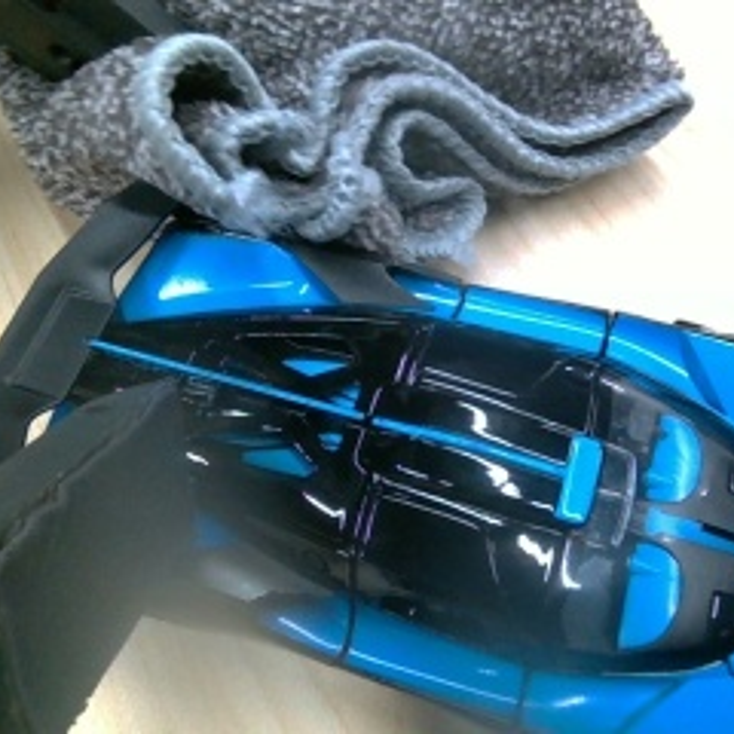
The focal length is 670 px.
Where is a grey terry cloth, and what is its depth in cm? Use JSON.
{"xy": [334, 120], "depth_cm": 11.1}
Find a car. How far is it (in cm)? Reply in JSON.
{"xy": [512, 490], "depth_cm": 8.8}
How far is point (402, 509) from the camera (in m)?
0.09
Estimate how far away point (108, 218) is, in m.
0.11
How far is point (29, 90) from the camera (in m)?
0.12
